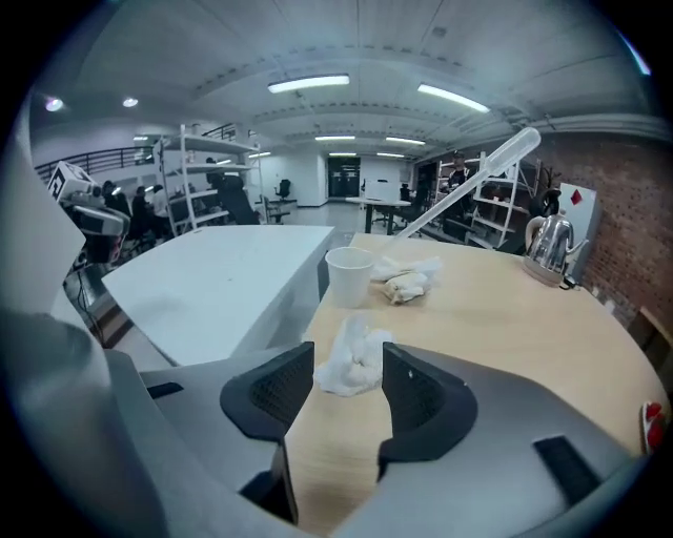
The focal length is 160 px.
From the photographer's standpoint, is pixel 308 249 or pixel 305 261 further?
pixel 308 249

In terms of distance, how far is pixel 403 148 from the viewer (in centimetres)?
480.7

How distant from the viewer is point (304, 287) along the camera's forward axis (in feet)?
1.16

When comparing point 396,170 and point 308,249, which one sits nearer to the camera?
point 308,249

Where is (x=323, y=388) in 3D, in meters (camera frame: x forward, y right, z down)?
(0.129, -0.020, 0.115)

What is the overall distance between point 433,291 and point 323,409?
0.830 feet

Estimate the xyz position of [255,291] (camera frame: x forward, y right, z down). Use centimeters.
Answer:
(25.0, -15.4, 4.1)

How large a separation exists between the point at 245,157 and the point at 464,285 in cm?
445.4

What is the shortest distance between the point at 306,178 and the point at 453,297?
6.75m

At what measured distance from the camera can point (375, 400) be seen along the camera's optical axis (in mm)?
119

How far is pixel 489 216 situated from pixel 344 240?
3.19 meters

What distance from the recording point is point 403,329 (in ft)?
0.64

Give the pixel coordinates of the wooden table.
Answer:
(506,315)

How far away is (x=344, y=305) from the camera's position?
229 millimetres

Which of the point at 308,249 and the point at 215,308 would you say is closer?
the point at 215,308

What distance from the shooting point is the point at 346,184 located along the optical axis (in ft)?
18.85

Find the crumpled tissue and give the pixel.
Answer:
[358,364]

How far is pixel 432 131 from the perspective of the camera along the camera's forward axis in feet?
11.26

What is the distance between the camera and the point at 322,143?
5.13 meters
